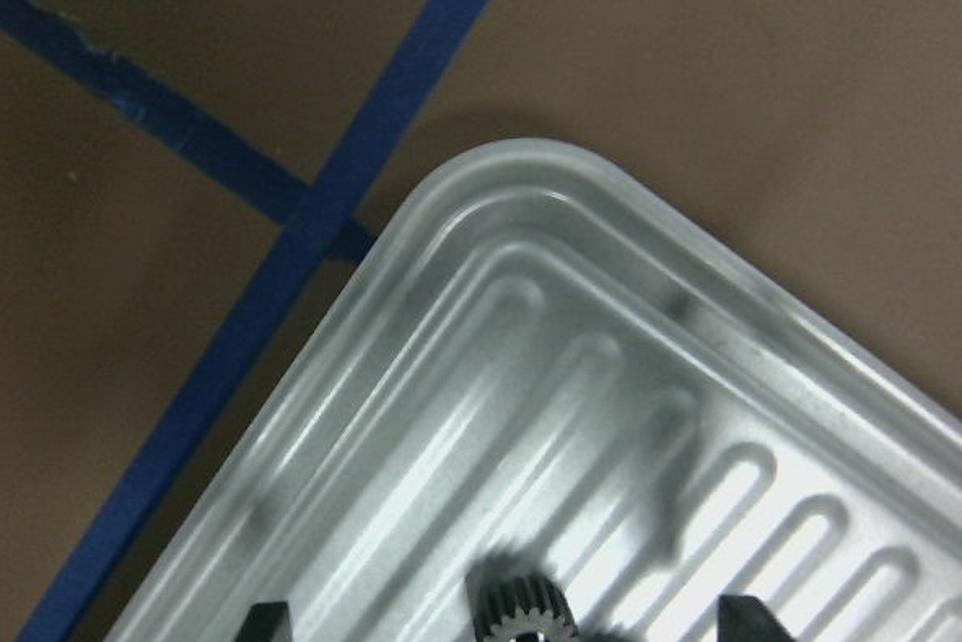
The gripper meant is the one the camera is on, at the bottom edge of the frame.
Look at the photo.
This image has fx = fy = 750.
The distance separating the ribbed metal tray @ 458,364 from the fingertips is 57 millimetres.
